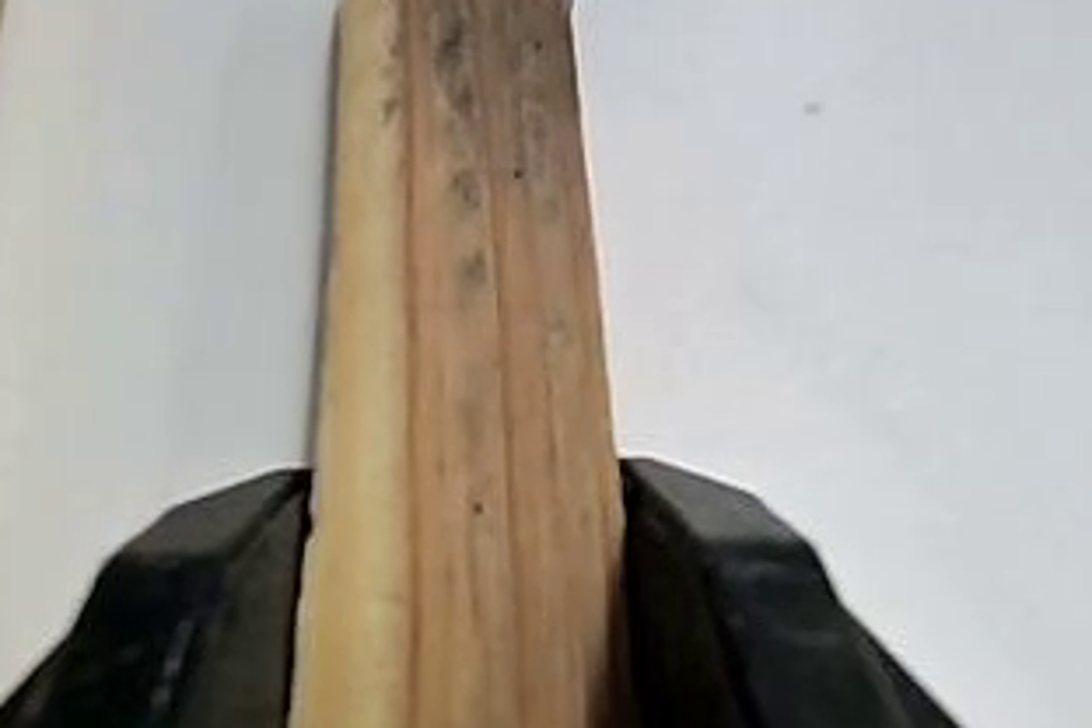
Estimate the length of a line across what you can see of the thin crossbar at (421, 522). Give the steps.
True span ≈ 2.6 cm
Edges: (311, 515), (622, 536)
Span in the image = √((622 − 311)² + (536 − 515)²) = 312 px
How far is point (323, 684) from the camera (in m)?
0.083
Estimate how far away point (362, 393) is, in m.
0.096
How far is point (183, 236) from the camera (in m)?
0.122
